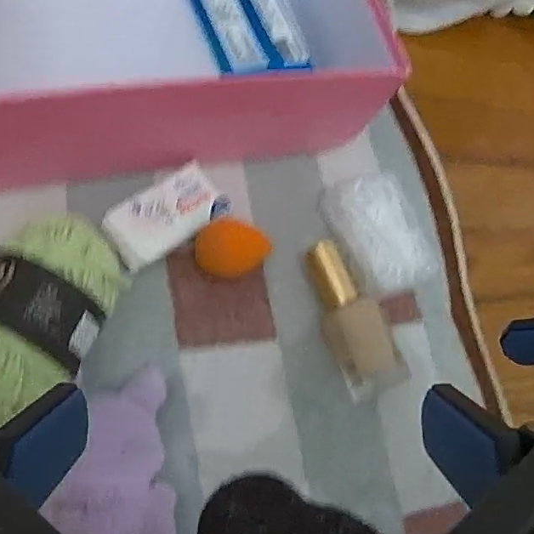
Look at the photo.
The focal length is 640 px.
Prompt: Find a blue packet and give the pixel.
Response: <246, 19>

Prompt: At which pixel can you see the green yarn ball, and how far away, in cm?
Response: <25, 306>, 30.2 cm

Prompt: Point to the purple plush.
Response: <119, 485>

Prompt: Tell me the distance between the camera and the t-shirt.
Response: I can't tell, because I don't see any t-shirt.

